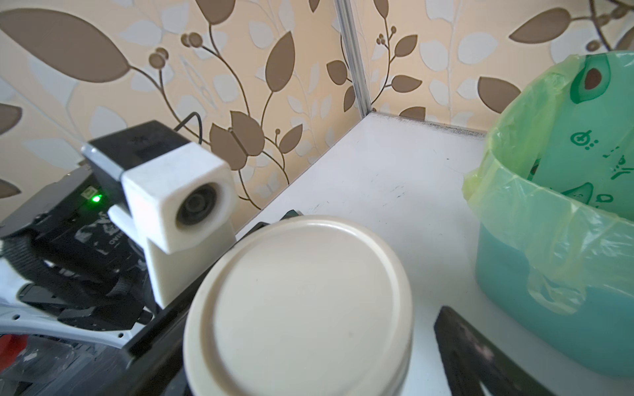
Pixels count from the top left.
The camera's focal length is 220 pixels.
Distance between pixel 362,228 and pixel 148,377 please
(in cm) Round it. Approx. 9 centimetres.
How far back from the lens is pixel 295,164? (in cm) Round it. Approx. 77 centimetres.
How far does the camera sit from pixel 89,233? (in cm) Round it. Approx. 14 centimetres.
